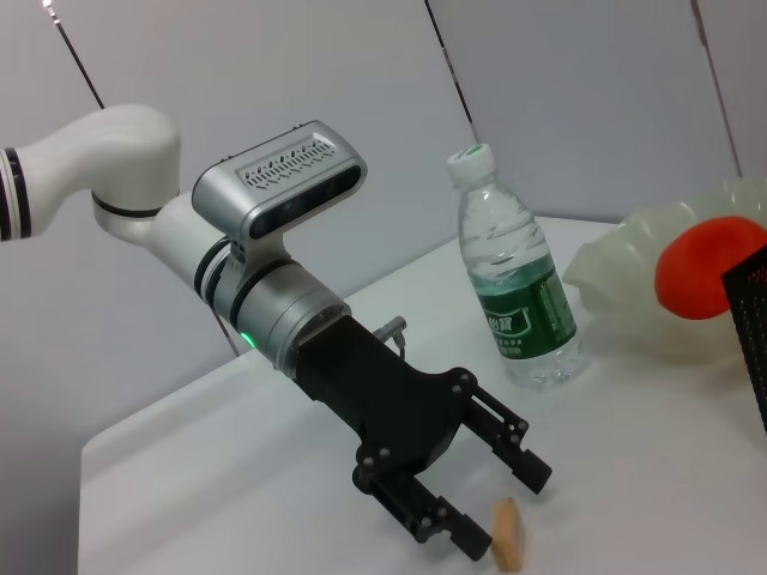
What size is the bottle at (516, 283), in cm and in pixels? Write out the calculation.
Real span: about 18.2 cm
Edge pixels: (467, 150), (554, 383)
Span in pixels = sqrt((554 - 467)^2 + (383 - 150)^2) = 249 px
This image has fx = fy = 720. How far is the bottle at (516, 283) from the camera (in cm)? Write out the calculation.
Distance from the camera = focal length * real span / span in pixels = 720 * 18.2 / 249 = 52.6 cm
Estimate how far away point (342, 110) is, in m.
0.89
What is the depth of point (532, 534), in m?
0.40
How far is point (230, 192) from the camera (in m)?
0.37
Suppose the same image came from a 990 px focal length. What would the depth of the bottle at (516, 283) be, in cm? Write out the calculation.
Distance from the camera = focal length * real span / span in pixels = 990 * 18.2 / 249 = 72.4 cm
